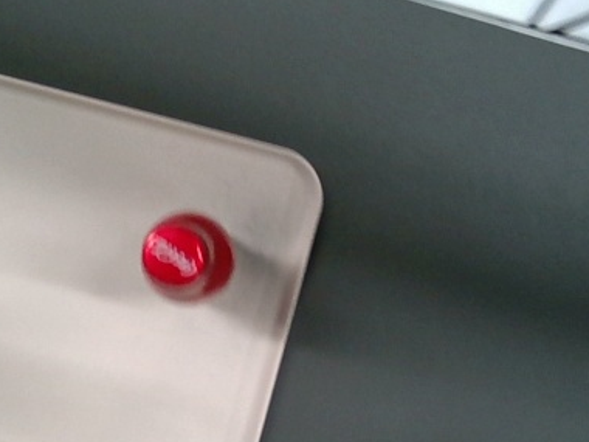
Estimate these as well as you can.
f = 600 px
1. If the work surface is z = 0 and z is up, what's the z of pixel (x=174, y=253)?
18.2 cm
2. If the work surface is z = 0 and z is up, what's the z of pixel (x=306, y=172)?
0.0 cm
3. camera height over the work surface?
43.5 cm
